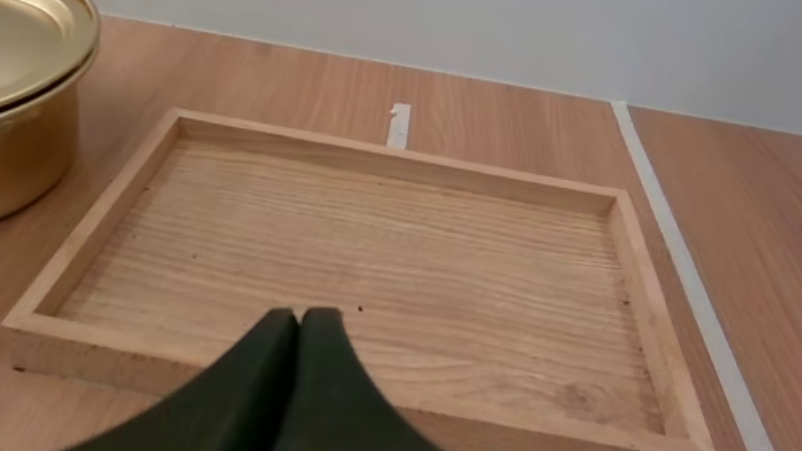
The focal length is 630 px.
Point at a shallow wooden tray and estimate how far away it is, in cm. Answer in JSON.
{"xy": [495, 291], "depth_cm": 29.0}
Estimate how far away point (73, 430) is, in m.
0.22
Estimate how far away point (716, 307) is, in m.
0.31
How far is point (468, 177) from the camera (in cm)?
34.3
